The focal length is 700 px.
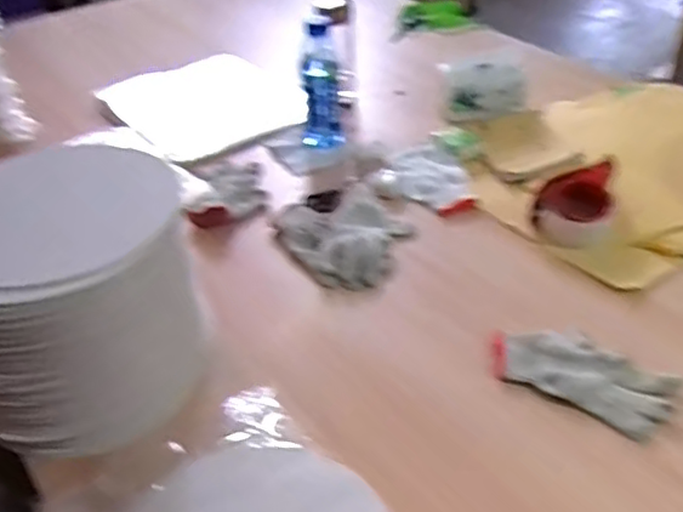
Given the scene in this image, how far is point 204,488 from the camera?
626mm

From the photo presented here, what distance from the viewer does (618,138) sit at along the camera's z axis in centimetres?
110.8

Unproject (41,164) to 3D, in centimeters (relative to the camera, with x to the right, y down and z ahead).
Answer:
(-31.9, -9.7, 75.2)

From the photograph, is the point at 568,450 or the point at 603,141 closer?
the point at 568,450

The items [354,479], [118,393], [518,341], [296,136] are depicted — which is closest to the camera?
[354,479]

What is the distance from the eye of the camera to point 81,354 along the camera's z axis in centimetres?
64.6

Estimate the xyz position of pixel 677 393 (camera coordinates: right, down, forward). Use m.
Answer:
(0.353, 0.145, 0.736)

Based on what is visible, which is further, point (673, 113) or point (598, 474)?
point (673, 113)

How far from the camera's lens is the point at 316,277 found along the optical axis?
90.7cm

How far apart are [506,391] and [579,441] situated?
89mm

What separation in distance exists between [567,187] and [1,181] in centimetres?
69.2

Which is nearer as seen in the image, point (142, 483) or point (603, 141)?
point (142, 483)

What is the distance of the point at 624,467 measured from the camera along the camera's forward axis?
684 millimetres

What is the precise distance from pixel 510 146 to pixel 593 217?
0.234m

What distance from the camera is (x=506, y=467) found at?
0.678 m

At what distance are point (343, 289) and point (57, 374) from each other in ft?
1.198

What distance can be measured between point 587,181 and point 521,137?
210 mm

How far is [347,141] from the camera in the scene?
3.935 feet

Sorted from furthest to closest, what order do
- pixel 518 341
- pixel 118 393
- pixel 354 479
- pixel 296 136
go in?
pixel 296 136, pixel 518 341, pixel 118 393, pixel 354 479

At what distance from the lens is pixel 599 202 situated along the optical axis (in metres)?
0.945

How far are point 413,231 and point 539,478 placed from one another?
15.56 inches

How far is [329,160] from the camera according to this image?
116.4 cm

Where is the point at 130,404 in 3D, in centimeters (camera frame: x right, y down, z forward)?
(-21.7, 15.3, 71.9)
